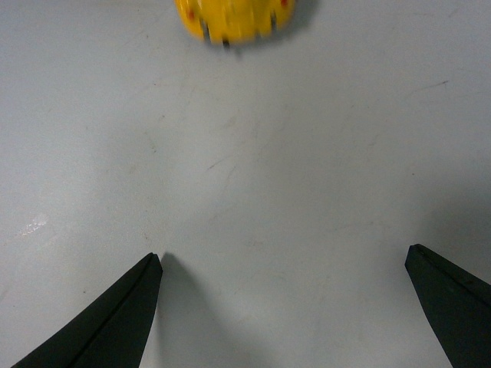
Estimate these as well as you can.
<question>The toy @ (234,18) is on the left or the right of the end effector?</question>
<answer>left</answer>
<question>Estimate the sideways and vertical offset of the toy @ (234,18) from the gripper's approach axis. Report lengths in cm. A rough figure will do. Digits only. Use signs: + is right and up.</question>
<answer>(-1, 7)</answer>
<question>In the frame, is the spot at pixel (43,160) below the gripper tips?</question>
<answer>no</answer>
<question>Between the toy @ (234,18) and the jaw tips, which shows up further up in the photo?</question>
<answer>the toy @ (234,18)</answer>
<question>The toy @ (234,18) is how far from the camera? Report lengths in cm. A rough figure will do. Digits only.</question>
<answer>11</answer>
